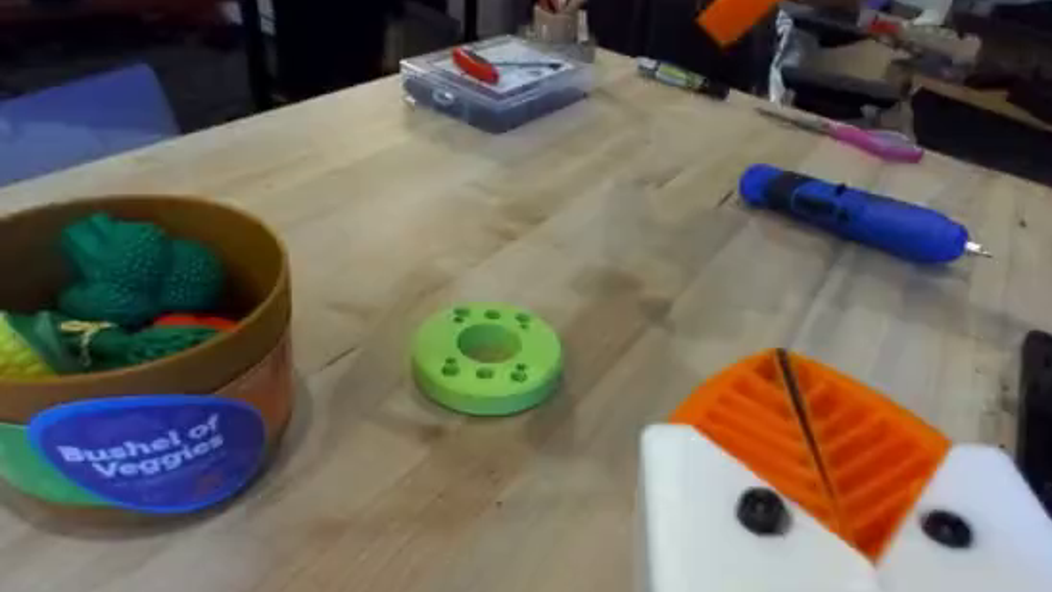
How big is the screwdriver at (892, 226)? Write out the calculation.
Real span: about 24.3 cm
Edges: (740, 185), (989, 253)
Span in the image = sqrt((989 - 740)^2 + (253 - 185)^2) = 258 px
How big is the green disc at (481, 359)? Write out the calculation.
Real span: about 8.6 cm
Edges: (409, 359), (561, 359)
Span in the image = 561 - 409 = 152 px
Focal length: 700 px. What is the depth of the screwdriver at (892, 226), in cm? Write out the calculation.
Distance from the camera = focal length * real span / span in the image = 700 * 24.3 / 258 = 65.9 cm
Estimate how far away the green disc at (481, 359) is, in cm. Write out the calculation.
Distance from the camera = focal length * real span / span in the image = 700 * 8.6 / 152 = 39.6 cm
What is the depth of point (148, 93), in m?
1.388
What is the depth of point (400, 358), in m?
0.419
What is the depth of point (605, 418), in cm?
40.7
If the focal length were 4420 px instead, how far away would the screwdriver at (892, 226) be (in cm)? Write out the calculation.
Distance from the camera = focal length * real span / span in the image = 4420 * 24.3 / 258 = 416.3 cm
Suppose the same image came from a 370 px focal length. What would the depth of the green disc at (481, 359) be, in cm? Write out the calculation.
Distance from the camera = focal length * real span / span in the image = 370 * 8.6 / 152 = 20.9 cm
